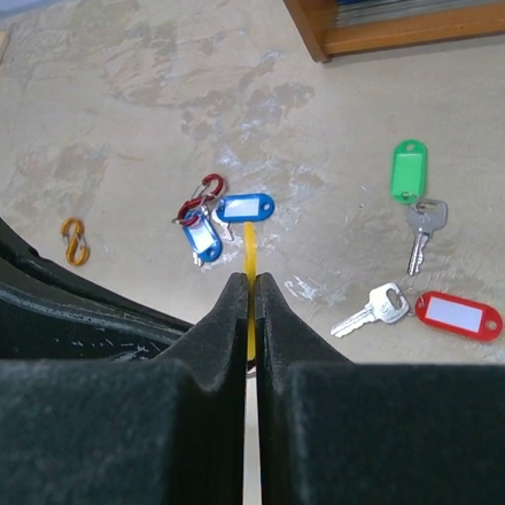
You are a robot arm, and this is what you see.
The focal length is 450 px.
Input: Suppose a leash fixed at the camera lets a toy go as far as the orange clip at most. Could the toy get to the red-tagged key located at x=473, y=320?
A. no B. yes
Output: B. yes
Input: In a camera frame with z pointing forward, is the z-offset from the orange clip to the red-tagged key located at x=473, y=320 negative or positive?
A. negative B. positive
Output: A. negative
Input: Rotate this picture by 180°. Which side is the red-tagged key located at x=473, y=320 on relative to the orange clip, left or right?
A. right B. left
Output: B. left
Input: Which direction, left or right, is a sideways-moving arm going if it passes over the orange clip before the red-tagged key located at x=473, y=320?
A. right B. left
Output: A. right
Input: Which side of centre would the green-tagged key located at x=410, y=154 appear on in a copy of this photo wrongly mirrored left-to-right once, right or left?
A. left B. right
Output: A. left
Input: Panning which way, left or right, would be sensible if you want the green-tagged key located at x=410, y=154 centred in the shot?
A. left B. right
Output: B. right
